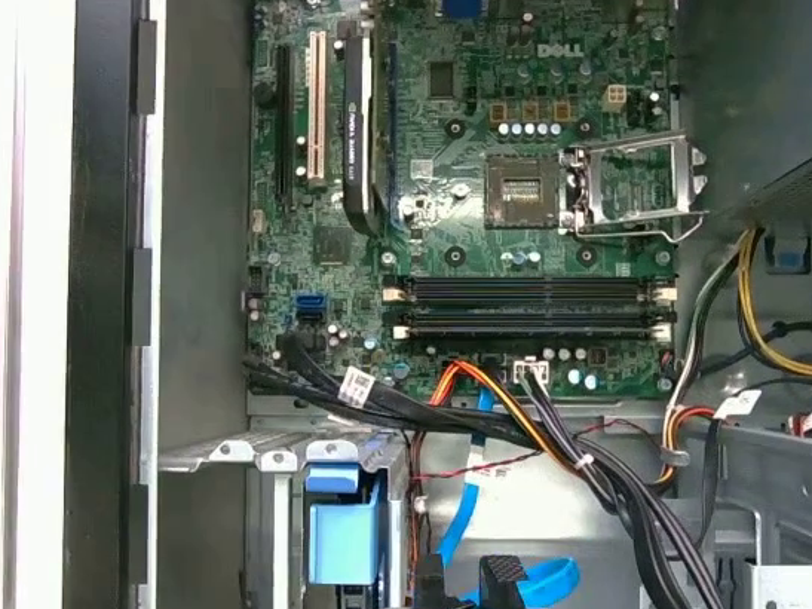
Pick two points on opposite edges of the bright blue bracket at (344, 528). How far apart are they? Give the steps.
Physical size ~ 2.3 cm
Edge pixels: (310, 526), (379, 531)
Apparent size = sqrt((379 - 310)**2 + (531 - 526)**2) = 69 px
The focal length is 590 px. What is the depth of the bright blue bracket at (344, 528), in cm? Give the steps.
Distance from the camera = focal length * physical size / apparent size = 590 * 2.3 / 69 = 19.7 cm
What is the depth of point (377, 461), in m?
0.213
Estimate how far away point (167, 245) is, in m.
0.218
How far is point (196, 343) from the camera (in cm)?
25.8
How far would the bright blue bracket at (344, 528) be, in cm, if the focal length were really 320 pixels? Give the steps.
Distance from the camera = focal length * physical size / apparent size = 320 * 2.3 / 69 = 10.7 cm
